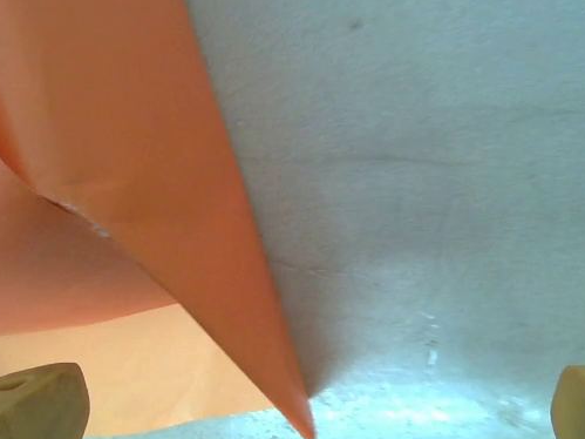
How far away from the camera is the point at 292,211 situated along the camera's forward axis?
0.133m

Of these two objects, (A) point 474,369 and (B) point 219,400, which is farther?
(B) point 219,400

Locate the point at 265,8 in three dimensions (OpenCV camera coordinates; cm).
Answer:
(-0.7, -5.9, 12.9)

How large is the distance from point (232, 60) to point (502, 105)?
2.96 inches

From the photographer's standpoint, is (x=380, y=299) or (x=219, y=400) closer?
(x=380, y=299)

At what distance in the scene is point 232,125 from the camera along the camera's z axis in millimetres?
137

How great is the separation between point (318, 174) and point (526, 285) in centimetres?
6.1

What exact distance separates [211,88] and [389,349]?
0.090m

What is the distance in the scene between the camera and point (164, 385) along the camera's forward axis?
0.515 ft

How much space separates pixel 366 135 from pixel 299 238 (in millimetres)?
35

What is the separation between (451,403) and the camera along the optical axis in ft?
0.398

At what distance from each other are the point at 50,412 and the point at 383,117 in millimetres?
98

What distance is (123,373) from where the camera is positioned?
0.163 metres

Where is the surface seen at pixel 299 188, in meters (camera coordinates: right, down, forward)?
(0.002, -0.009, 0.131)

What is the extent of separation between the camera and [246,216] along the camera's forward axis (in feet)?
0.435

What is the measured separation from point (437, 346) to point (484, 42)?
0.078 metres

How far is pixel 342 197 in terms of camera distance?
0.127m

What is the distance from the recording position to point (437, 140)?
11.6 cm

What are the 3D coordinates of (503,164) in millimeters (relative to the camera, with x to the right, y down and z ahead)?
(52, -13, 110)

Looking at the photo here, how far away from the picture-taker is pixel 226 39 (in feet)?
0.442

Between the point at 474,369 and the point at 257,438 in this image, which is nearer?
the point at 474,369
